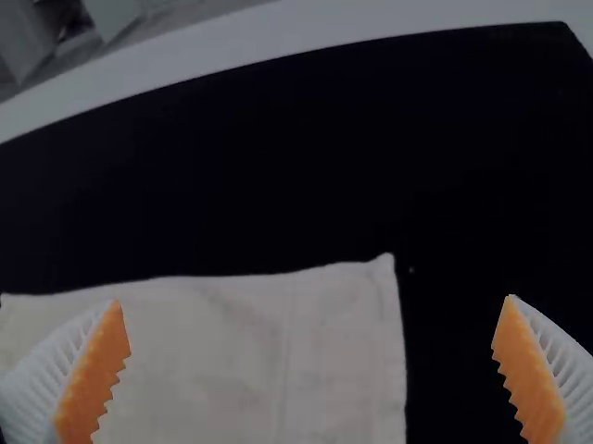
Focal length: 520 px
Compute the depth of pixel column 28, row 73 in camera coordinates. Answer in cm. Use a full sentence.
The depth of pixel column 28, row 73 is 328.8 cm.
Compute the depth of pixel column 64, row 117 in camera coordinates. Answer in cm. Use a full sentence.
The depth of pixel column 64, row 117 is 77.8 cm.
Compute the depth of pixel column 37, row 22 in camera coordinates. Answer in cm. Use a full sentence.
The depth of pixel column 37, row 22 is 324.8 cm.
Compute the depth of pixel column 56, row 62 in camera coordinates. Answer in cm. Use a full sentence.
The depth of pixel column 56, row 62 is 341.0 cm.
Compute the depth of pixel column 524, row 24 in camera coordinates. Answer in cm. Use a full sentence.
The depth of pixel column 524, row 24 is 56.4 cm.
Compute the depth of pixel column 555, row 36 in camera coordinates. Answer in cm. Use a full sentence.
The depth of pixel column 555, row 36 is 52.8 cm.
